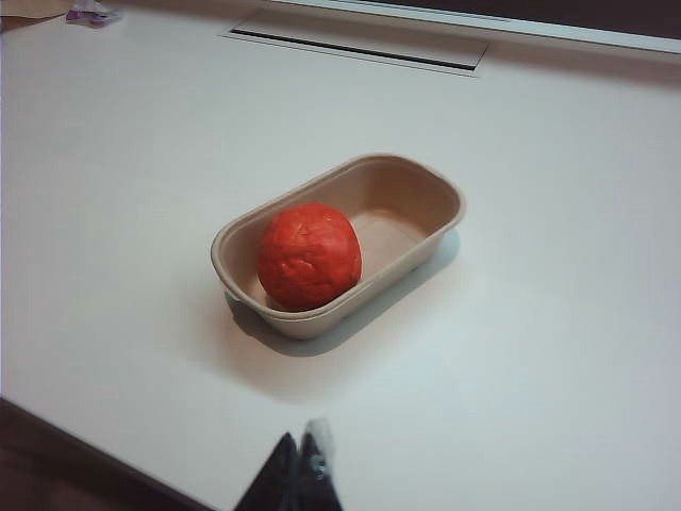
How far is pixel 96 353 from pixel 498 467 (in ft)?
0.883

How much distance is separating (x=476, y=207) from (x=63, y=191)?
389 mm

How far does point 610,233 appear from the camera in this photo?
40.4 centimetres

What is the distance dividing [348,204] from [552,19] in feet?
1.506

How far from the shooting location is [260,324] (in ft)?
1.142

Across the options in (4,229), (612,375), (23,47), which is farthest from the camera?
(23,47)

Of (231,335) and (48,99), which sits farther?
(48,99)

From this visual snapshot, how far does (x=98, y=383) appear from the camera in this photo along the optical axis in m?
0.318

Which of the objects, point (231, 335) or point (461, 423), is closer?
point (461, 423)

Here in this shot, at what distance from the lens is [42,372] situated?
32.5 centimetres

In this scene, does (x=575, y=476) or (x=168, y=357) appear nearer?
(x=575, y=476)

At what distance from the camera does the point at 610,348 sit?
0.326m

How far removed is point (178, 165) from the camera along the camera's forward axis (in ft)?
1.614

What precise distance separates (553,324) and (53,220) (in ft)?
1.397

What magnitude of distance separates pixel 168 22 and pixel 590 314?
744 mm

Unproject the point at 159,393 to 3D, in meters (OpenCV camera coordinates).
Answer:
(-0.120, 0.089, 0.311)

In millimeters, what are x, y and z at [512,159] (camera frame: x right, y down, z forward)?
(165, -94, 482)

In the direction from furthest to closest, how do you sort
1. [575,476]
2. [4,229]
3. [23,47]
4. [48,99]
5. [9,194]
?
[23,47], [48,99], [9,194], [4,229], [575,476]

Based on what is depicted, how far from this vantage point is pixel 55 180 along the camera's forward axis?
0.480 meters

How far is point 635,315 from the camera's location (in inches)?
13.56

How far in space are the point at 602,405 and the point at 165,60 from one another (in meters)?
0.660

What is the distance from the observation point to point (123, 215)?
43.9cm

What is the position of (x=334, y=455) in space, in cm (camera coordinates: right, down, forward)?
(-0.7, 11.6, 28.0)
